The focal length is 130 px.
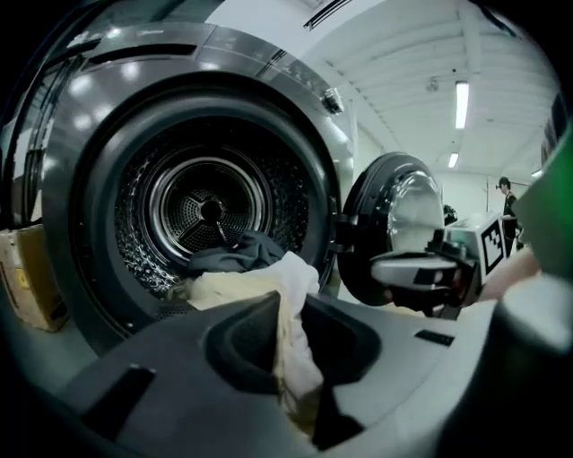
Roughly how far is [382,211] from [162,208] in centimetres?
74.0

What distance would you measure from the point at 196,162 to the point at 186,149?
0.235 feet

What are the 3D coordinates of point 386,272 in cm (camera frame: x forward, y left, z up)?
(12.9, -11.4, -4.9)

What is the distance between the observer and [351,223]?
0.28 metres

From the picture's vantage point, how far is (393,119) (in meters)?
1.97

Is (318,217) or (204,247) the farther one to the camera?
(204,247)

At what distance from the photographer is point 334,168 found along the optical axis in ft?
0.87

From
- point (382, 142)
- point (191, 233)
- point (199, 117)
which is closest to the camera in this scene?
point (199, 117)

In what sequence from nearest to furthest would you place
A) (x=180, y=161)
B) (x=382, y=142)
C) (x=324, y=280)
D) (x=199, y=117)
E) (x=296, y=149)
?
(x=199, y=117) < (x=296, y=149) < (x=324, y=280) < (x=180, y=161) < (x=382, y=142)

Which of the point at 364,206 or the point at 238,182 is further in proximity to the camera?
the point at 238,182

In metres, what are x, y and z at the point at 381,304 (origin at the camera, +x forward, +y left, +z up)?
(0.344, -0.301, -0.240)

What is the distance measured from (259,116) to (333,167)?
17.5 centimetres

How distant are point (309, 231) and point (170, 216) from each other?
562 millimetres

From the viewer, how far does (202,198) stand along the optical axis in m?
0.53

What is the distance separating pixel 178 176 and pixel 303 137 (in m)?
0.53

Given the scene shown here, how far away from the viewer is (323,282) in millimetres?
313

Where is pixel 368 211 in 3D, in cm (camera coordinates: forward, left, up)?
(26.3, -17.7, 3.9)

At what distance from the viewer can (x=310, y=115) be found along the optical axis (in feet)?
0.65

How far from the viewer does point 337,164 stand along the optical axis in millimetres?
270

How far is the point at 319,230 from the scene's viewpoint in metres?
0.30

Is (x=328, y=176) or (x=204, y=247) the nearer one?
(x=328, y=176)

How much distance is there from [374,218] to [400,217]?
2.73 inches

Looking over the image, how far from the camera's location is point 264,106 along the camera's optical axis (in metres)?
0.17
